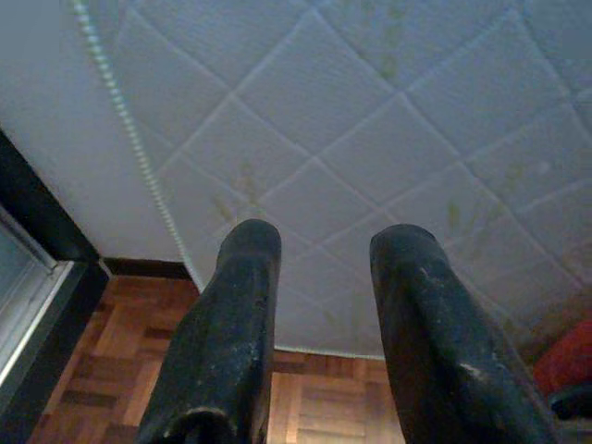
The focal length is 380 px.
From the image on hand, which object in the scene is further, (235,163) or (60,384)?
(60,384)

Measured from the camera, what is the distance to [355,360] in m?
0.759

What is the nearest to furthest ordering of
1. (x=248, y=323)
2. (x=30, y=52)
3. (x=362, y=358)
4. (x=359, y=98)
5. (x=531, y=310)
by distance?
(x=248, y=323)
(x=359, y=98)
(x=30, y=52)
(x=531, y=310)
(x=362, y=358)

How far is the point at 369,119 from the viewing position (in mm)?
350

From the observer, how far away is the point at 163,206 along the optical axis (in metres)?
0.471

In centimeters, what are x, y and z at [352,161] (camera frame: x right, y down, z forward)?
(5.6, -6.1, 38.8)

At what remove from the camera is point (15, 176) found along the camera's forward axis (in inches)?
26.10

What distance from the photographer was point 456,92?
1.053 ft

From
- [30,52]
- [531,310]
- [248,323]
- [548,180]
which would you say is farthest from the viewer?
[531,310]

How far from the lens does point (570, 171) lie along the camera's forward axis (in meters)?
0.371

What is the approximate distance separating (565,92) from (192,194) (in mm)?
385

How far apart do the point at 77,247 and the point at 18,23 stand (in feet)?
1.619

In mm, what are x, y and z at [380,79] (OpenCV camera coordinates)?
(70, -121, 319)

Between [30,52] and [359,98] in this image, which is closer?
[359,98]

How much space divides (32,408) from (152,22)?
0.779 metres

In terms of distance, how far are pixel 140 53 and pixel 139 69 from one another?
0.054ft

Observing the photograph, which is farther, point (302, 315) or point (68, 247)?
point (68, 247)

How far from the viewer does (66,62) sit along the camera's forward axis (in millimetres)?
491

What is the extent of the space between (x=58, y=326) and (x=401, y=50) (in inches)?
32.87

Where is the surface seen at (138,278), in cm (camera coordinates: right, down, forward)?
(-39.0, 14.3, 90.9)

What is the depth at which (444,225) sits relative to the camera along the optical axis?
44.6cm

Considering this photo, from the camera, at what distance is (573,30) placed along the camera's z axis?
277 mm

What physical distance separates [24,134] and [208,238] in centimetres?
37.5
